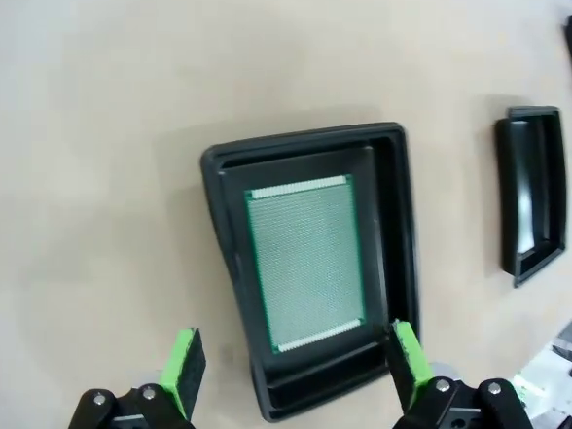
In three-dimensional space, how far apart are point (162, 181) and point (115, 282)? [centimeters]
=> That's roughly 7 centimeters.
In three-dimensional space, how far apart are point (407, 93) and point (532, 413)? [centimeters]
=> That's roughly 82 centimeters.
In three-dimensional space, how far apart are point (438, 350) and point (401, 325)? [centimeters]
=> That's roughly 23 centimeters.
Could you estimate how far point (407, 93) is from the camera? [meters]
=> Roughly 0.27 meters from the viewpoint.
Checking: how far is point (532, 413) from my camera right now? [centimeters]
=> Roughly 59 centimeters.
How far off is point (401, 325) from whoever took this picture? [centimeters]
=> About 13 centimeters from the camera.
